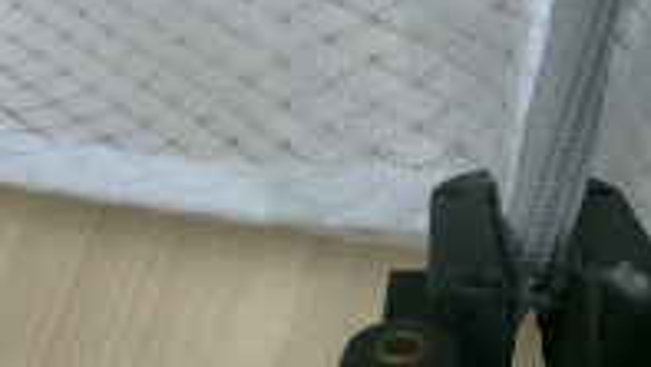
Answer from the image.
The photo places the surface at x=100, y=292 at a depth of six inches.
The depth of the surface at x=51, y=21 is six inches.
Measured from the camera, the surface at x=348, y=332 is five inches away.
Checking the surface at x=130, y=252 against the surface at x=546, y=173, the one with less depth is the surface at x=546, y=173.
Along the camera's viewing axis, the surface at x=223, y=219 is six inches out.
